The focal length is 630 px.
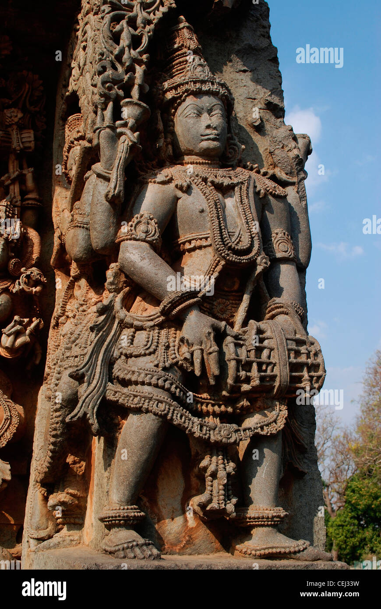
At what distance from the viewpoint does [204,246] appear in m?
5.09

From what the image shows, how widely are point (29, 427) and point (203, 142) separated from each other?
3.19 meters

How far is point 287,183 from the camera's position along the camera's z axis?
594cm

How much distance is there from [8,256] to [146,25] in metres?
2.50

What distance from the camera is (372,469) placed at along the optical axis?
20578mm

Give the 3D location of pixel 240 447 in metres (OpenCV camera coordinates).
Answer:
(0.38, 1.10, 4.86)

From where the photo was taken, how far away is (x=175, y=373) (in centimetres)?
460

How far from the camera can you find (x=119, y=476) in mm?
4387

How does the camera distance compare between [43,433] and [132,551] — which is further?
[43,433]

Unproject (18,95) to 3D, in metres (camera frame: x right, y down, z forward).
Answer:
(-1.84, -2.23, 6.77)

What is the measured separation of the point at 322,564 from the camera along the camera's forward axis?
14.3 feet

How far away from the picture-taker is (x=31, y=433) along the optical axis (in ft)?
20.4

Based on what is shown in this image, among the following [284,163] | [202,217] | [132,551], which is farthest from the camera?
[284,163]

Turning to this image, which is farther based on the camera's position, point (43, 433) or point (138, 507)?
point (43, 433)

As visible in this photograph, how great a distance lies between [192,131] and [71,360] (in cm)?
220

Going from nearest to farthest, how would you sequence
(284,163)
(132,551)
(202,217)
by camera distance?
(132,551)
(202,217)
(284,163)

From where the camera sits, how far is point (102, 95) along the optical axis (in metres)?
5.07

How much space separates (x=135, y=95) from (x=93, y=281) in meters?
1.60

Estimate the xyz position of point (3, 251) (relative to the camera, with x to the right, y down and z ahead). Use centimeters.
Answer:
(-181, -52, 616)

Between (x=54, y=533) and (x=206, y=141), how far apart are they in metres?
3.50

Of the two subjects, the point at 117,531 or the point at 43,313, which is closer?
the point at 117,531

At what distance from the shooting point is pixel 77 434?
195 inches

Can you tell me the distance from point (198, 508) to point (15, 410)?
2.33m
